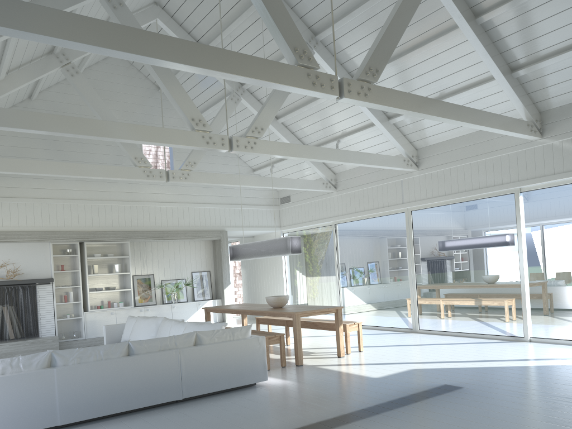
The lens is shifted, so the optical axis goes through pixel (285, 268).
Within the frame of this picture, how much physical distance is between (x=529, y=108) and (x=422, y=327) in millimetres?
4224

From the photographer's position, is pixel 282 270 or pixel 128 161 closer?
pixel 128 161

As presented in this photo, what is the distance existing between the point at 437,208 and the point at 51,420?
7.09m

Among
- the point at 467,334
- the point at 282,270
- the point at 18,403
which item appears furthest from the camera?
the point at 282,270

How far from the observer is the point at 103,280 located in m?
10.8

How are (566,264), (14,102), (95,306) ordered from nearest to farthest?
(566,264) → (14,102) → (95,306)

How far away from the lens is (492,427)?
154 inches

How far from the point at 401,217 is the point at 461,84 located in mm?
2827

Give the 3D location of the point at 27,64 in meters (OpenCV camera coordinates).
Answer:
(-4.04, -3.18, 7.69)

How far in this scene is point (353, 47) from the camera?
7.81 meters

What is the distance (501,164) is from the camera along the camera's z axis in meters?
7.91

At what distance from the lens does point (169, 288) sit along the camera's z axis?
1149cm

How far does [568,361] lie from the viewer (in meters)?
6.11

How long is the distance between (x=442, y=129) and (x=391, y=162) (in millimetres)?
1006

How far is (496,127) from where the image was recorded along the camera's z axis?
21.9ft

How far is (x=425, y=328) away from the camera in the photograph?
9322 millimetres

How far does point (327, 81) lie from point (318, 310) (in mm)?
3309

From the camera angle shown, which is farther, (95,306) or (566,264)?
(95,306)

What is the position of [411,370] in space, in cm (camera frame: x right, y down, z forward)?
(159, 128, 620)

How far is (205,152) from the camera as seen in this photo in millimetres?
9258

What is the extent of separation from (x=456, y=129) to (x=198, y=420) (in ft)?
21.4

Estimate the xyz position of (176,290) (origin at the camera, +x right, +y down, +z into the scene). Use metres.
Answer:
(-2.51, 0.49, 11.24)
